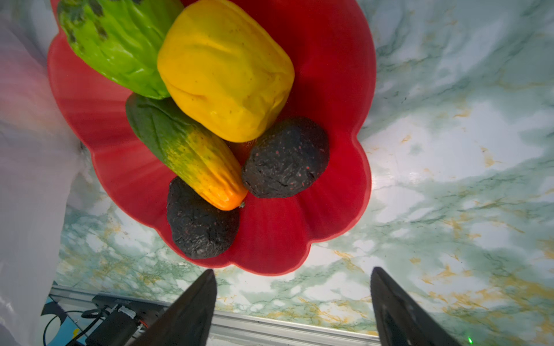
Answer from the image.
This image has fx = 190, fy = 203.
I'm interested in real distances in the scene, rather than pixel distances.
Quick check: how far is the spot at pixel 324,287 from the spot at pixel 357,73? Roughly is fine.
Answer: Roughly 24 centimeters
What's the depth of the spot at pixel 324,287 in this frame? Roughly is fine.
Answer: Roughly 25 centimeters
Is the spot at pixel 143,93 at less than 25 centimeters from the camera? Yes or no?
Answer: Yes
